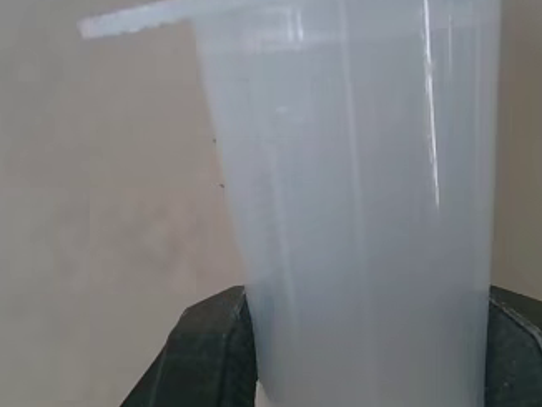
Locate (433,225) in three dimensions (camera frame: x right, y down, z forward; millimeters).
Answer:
(20, 3, 80)

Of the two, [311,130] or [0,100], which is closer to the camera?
[311,130]

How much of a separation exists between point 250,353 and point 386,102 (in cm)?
4.2

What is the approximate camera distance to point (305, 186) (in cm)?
8.2

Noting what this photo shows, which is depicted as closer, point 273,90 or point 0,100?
point 273,90

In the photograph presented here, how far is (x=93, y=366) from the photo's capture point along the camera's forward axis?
11.8cm

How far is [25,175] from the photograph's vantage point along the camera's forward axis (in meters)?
0.111

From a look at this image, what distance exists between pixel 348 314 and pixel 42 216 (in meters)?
0.058

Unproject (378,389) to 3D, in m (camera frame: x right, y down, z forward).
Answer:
(0.014, 0.025, 0.085)

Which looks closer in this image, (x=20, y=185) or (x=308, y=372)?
(x=308, y=372)

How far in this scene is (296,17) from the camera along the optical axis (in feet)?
0.252

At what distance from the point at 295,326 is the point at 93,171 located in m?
0.044

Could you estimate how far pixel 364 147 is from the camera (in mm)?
78

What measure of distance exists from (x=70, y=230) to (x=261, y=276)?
0.129ft

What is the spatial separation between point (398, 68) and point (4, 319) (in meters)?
0.083

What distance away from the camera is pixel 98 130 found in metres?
0.108

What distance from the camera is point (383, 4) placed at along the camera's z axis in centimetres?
7.4

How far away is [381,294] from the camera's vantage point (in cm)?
8.2

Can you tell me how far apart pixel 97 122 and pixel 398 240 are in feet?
0.177

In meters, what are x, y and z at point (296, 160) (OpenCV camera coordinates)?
(0.003, -0.005, 0.081)

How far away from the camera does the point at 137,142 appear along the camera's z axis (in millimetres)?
107
